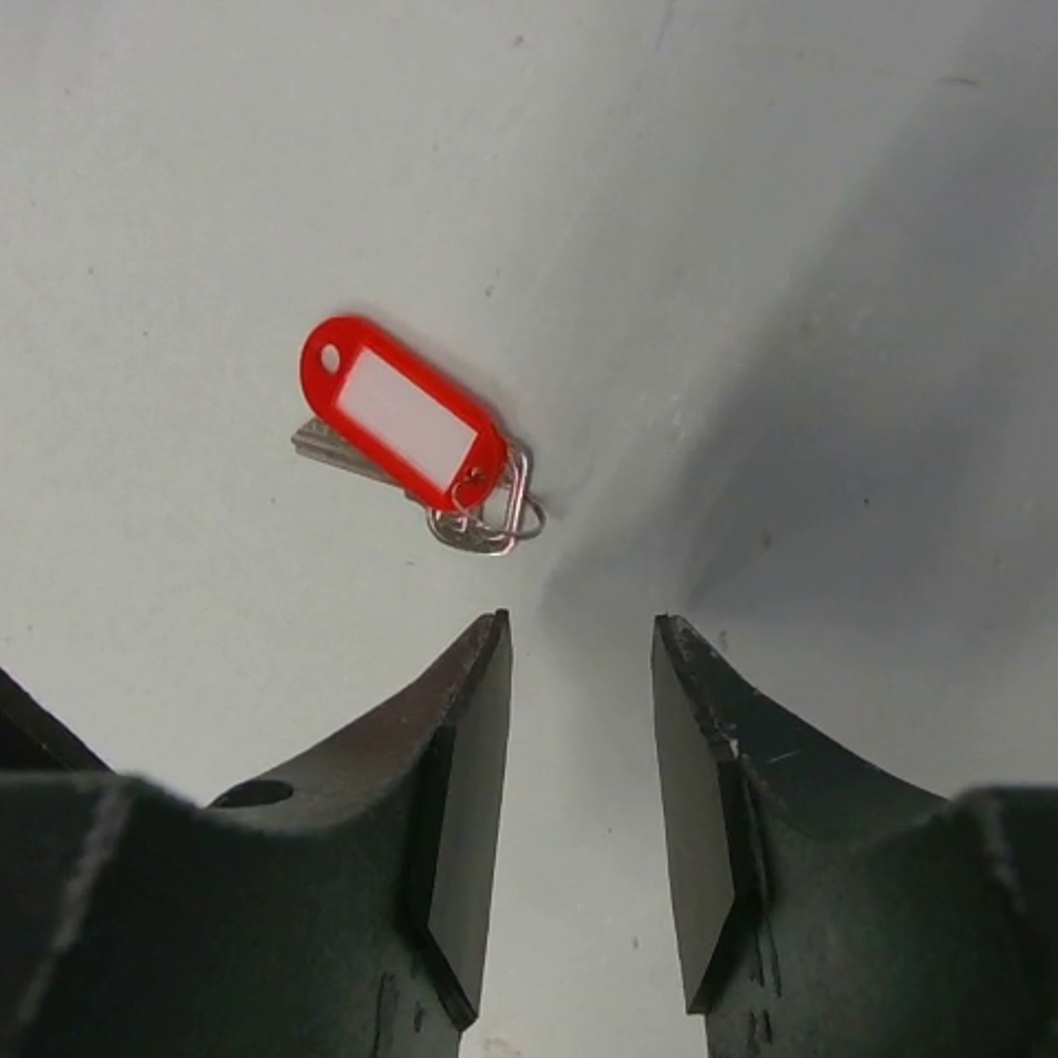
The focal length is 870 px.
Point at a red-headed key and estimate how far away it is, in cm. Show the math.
Pixel: (369, 386)
Edge pixels: (309, 336), (492, 488)
Size in the image = √((492 - 309)² + (488 - 336)²) = 238 px
True size ≈ 4.8 cm
Depth = focal length × true size / size in the image = 870 × 4.8 / 238 = 17.5 cm
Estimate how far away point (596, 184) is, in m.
0.144
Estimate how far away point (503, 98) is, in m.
0.146
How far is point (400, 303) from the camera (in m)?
0.162
